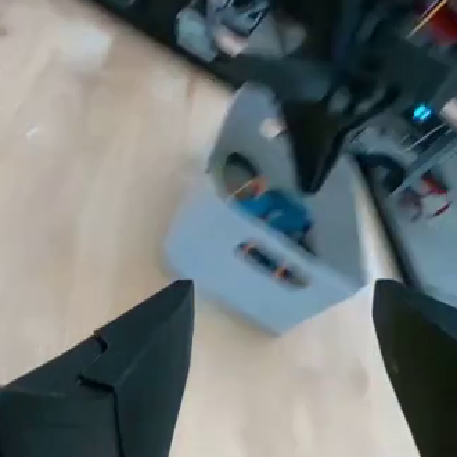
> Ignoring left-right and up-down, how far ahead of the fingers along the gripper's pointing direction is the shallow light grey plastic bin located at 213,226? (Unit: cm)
Something like 17.0 cm.
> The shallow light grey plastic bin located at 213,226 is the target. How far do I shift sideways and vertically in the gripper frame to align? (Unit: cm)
Move 2.7 cm left and 4.8 cm down.
